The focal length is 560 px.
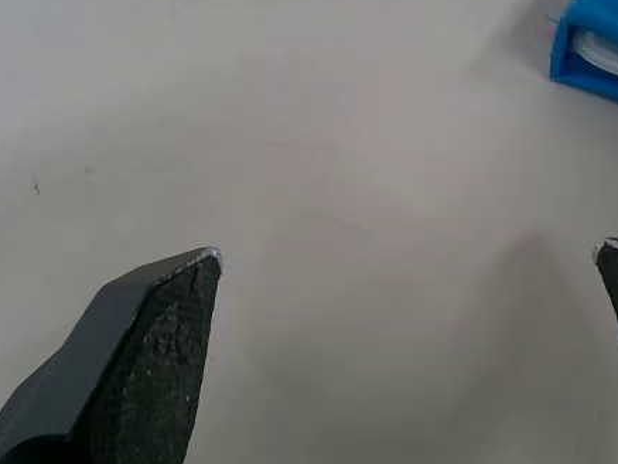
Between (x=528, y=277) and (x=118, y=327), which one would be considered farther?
(x=528, y=277)

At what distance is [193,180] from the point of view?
130mm

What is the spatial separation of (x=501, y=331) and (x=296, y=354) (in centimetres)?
4.0

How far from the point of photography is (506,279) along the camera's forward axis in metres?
0.113

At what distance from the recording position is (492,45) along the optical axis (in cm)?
14.2

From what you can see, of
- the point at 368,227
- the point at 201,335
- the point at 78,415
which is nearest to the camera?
the point at 78,415

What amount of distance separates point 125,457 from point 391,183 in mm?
80

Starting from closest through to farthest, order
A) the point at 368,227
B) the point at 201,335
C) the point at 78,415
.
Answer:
the point at 78,415 < the point at 201,335 < the point at 368,227

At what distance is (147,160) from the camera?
0.133m

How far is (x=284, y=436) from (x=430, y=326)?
0.035 metres

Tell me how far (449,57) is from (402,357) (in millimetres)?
79

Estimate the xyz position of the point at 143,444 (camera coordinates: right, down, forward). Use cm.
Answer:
(-2.0, 2.6, 7.0)

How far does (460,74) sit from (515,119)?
1.9 centimetres

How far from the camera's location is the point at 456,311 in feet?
0.364

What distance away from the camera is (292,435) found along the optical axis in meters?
0.100

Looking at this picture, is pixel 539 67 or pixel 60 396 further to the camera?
pixel 539 67

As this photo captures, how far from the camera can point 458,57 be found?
0.141 m

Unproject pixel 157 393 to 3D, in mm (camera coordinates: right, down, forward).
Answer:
(-19, 21, 74)

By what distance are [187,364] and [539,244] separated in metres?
0.075

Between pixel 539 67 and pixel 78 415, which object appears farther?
pixel 539 67

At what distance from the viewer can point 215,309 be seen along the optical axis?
0.372 ft

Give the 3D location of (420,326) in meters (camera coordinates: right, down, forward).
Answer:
(0.022, 0.019, 0.111)

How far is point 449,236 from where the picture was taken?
118 millimetres
